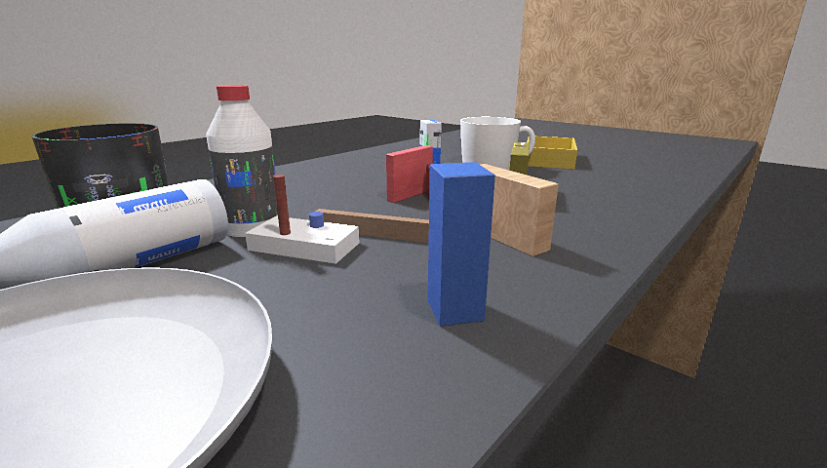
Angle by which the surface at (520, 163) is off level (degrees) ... 90°
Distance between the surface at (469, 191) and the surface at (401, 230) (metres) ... 0.188 m
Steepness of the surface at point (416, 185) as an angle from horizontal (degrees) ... 90°
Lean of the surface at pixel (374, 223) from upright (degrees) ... 1°
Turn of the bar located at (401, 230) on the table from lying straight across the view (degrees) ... 16°
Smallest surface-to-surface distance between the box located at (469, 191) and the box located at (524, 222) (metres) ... 0.104 m
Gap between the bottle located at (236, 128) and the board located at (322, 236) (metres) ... 0.006 m
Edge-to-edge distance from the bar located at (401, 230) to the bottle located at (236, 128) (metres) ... 0.043 m
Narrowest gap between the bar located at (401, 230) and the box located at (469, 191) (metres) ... 0.109 m
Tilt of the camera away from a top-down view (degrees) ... 68°
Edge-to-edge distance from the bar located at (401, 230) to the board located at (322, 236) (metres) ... 0.020 m
